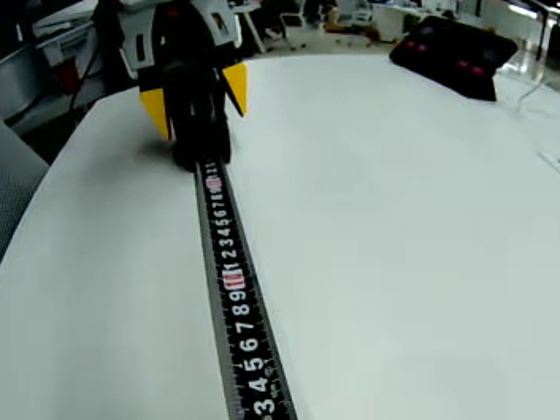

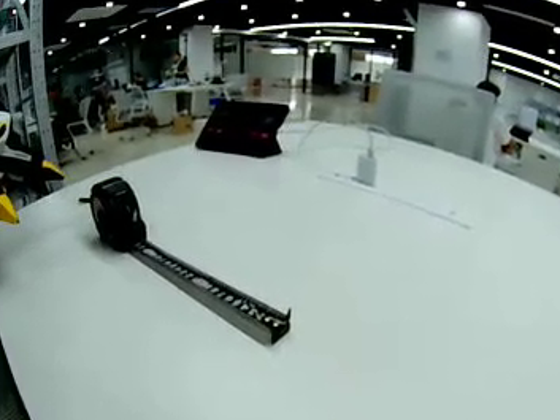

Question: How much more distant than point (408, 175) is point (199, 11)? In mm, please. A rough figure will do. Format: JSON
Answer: {"result_mm": 4800}

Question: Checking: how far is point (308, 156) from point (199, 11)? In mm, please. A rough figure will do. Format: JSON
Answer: {"result_mm": 6221}

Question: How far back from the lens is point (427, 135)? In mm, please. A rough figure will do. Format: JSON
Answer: {"result_mm": 1140}

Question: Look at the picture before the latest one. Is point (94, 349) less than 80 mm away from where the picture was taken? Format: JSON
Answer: {"result": false}

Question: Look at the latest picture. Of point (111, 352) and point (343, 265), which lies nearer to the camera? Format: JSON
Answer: {"result": "point (111, 352)"}

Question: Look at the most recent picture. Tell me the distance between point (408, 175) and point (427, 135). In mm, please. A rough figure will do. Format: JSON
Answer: {"result_mm": 592}

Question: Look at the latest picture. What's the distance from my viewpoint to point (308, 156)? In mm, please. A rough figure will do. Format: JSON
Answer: {"result_mm": 731}

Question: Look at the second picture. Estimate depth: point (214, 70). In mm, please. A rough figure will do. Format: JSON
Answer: {"result_mm": 5420}

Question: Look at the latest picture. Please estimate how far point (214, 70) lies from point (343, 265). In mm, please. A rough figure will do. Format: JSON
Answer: {"result_mm": 5780}

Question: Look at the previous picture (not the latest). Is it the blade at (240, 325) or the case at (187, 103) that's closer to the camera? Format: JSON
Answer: {"result": "blade"}

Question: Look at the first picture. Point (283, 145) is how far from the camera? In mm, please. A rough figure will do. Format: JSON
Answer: {"result_mm": 301}

